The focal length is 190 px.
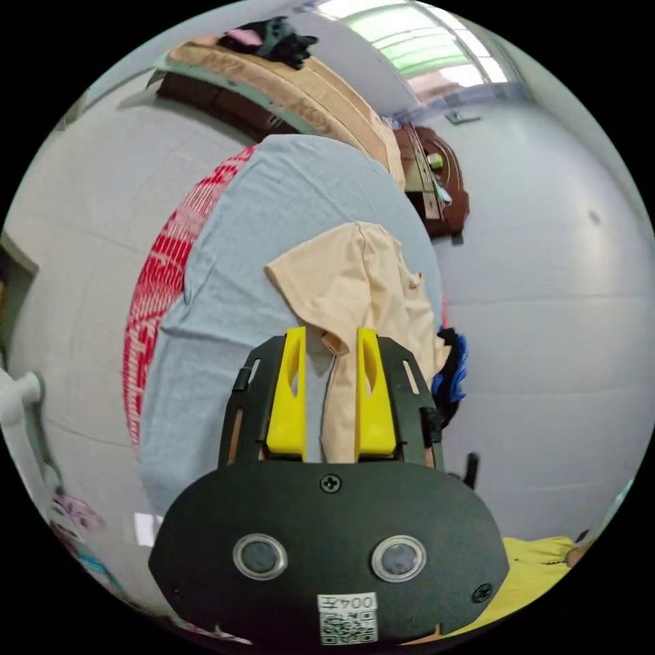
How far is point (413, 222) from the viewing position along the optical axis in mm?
771

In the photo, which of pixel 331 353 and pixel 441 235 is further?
pixel 441 235

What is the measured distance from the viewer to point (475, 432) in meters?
1.026

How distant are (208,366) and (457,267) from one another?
1.804 m

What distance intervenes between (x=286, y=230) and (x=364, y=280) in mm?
199

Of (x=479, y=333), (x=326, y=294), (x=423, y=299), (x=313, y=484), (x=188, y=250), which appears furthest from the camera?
(x=479, y=333)

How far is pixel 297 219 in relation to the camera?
283 millimetres

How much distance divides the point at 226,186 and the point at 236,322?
19.3 cm

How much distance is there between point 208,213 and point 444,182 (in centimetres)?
239.4

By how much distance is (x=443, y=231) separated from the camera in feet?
4.747

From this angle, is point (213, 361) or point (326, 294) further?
point (326, 294)

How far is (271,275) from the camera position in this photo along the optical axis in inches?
9.77

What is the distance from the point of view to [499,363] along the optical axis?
1.035 metres

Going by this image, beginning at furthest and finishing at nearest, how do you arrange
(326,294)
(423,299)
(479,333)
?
(479,333) → (423,299) → (326,294)

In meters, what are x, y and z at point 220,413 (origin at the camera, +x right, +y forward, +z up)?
(-0.129, 0.190, -0.090)

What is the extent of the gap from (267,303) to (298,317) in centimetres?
5.3

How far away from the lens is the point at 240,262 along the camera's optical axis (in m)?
0.216

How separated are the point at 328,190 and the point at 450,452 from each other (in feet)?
5.365

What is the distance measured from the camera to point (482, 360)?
1126 mm

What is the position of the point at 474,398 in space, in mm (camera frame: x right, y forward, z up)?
(1011, 1103, -448)

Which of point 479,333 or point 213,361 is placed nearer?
point 213,361

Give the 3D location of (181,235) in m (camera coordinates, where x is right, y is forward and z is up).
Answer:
(-0.172, 0.162, 0.114)

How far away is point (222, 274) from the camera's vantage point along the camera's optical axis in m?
0.199
